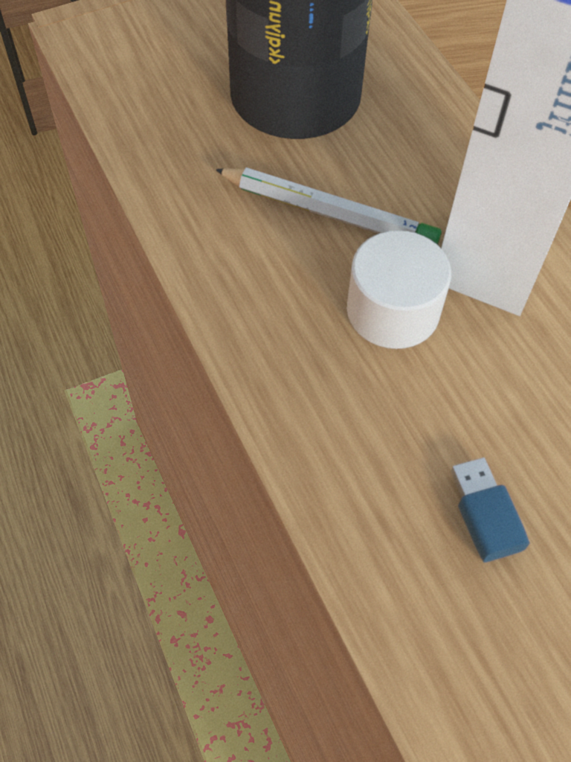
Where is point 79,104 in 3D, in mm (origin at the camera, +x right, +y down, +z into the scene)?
(-93, -124, 408)

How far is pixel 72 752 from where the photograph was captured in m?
1.53

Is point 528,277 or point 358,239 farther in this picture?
point 358,239

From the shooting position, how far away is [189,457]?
50.4 cm

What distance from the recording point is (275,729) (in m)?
0.67

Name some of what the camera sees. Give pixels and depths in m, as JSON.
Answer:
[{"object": "USB stick", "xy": [488, 512], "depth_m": 0.303}, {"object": "pencil", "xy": [326, 204], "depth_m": 0.370}]

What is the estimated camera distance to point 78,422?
2.606 ft

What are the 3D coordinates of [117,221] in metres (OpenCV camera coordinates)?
(-0.075, -0.072, 0.407)

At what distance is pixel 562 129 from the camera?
27.4 cm

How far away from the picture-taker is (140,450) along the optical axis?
30.77 inches

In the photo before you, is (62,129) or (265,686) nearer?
(62,129)

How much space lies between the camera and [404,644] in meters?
0.29

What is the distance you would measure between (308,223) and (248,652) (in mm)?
367

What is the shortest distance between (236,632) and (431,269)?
416mm

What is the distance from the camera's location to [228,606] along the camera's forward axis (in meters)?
0.65

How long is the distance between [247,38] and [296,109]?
1.45 inches

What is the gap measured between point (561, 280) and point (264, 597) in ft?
0.66

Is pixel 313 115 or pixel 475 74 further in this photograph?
pixel 475 74
